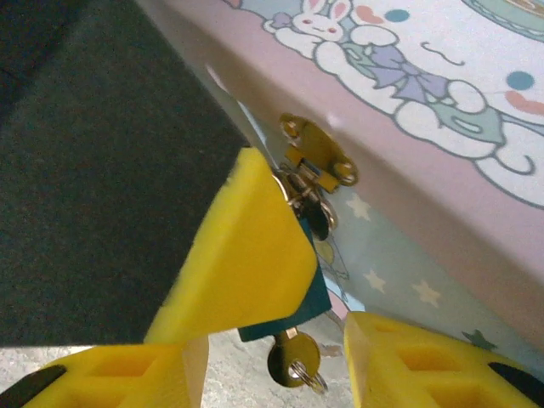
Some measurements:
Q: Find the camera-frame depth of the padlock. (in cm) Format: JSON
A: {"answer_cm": 8.1}
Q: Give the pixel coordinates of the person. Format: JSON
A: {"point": null}
